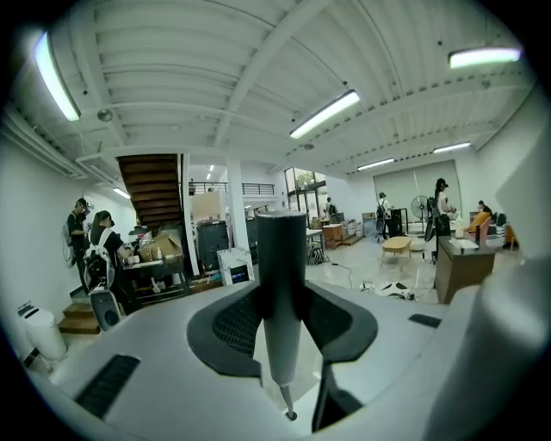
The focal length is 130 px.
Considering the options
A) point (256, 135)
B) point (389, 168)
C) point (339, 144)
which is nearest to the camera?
point (256, 135)

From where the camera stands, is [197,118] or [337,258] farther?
[337,258]

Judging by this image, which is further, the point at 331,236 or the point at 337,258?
the point at 331,236

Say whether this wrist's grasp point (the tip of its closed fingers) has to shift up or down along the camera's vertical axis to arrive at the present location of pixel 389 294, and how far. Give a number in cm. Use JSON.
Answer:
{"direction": "down", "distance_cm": 81.1}

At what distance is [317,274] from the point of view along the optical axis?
248.6cm

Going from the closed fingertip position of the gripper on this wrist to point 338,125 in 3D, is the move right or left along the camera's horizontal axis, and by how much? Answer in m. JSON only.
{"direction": "right", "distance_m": 1.165}

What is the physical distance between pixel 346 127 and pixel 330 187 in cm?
447.6

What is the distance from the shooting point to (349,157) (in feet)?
11.72

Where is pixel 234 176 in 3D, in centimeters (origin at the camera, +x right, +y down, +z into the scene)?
(-82.3, -81.1, 235.6)

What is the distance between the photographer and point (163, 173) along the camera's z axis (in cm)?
218.2

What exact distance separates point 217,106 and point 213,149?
856 mm

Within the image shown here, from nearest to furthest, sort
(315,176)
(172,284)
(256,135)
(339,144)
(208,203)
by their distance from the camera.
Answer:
(172,284), (256,135), (339,144), (208,203), (315,176)

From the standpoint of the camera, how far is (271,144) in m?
2.67

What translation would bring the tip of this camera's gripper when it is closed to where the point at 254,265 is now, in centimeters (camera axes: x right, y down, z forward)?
(-51.3, 98.6, 260.3)

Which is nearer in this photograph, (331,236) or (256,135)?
(256,135)

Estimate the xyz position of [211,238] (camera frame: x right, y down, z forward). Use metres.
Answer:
(-1.244, 0.375, 2.269)

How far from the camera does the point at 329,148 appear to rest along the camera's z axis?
302.0 cm

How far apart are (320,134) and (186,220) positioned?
3156 mm

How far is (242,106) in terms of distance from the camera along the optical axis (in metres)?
1.48

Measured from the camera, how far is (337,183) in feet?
19.47

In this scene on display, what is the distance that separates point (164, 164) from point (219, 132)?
1.49 m

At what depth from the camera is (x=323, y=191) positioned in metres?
5.92

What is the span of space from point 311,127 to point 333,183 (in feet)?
16.16

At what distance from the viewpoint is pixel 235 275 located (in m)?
1.84

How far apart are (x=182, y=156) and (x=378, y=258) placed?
499.4 centimetres

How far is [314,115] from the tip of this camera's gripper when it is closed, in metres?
2.05

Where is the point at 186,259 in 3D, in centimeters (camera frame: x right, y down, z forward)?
(-185.0, 84.3, 225.2)
